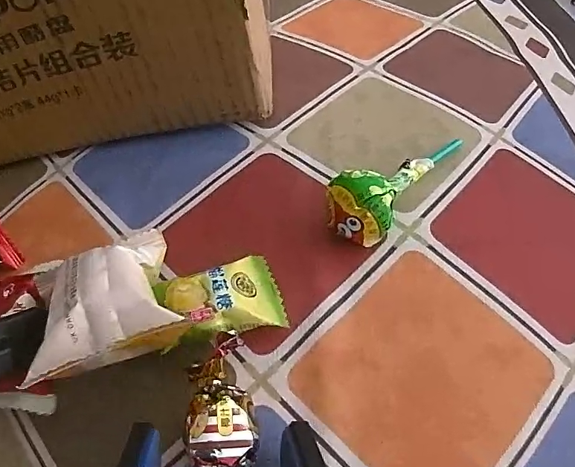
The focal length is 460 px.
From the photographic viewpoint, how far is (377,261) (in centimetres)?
15.5

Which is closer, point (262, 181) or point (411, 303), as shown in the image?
point (411, 303)

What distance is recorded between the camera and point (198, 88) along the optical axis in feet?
0.602

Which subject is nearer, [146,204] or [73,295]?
[73,295]

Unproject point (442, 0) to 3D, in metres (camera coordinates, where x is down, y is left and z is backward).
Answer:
(-0.162, -0.110, -0.274)

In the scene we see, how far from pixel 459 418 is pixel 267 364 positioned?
0.200 feet

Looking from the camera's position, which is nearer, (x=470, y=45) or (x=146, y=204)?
(x=146, y=204)

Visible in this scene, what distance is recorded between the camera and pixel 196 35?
0.533 ft

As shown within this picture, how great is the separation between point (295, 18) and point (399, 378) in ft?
0.748

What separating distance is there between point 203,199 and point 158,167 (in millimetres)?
32

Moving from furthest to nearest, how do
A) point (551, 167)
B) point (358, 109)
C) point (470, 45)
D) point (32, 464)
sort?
point (470, 45)
point (358, 109)
point (551, 167)
point (32, 464)

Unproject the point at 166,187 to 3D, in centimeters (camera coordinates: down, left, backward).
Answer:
(-2.0, 5.0, -18.8)

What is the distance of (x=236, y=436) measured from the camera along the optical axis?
108 millimetres

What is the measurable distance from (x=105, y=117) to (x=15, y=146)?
2.17 inches

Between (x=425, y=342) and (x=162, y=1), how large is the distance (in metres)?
0.147

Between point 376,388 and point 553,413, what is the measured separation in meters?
0.059

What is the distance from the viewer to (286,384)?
0.131 m

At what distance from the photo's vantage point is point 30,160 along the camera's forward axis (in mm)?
216

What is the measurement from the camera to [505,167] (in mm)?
177

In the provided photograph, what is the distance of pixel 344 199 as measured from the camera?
0.479 feet

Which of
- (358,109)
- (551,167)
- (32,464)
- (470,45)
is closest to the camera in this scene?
(32,464)

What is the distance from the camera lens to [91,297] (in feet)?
0.404

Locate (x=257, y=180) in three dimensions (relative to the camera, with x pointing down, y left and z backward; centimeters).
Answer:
(-2.1, 1.2, -18.4)
